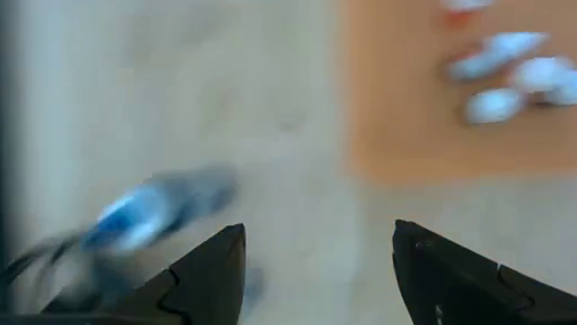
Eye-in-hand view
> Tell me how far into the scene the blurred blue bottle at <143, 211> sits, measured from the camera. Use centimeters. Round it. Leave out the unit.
19
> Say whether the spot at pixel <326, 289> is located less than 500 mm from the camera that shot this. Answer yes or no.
yes
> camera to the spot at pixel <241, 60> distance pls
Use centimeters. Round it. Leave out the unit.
26
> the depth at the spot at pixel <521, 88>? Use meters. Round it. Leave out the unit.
0.21
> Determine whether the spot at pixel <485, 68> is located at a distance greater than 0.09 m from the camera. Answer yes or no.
yes
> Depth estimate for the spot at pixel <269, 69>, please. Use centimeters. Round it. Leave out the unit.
26
